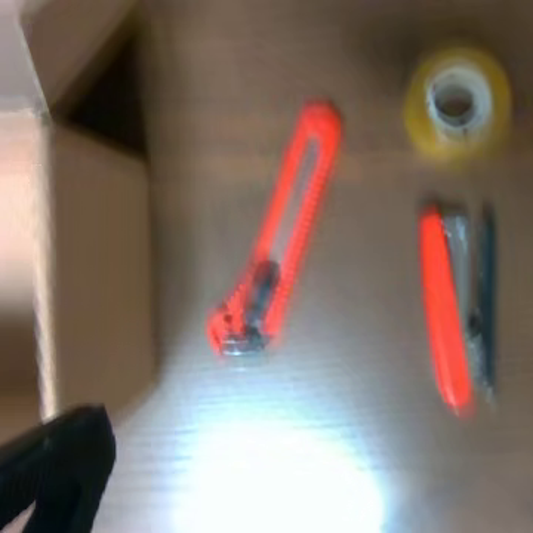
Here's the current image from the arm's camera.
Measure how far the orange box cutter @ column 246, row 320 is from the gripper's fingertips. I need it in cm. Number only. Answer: 19
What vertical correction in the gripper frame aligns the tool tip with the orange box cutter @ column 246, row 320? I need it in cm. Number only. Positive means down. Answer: 7
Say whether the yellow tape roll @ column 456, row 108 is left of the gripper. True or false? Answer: False
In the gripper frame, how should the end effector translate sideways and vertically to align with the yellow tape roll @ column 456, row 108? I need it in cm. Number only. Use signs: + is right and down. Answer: [7, -4]
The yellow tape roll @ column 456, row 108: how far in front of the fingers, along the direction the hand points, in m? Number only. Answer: 0.21
